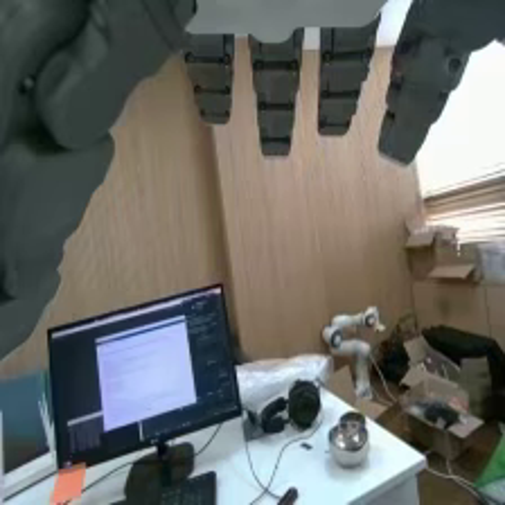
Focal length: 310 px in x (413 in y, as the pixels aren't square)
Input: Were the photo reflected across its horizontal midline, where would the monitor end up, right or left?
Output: left
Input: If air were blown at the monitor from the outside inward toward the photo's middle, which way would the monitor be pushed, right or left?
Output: right
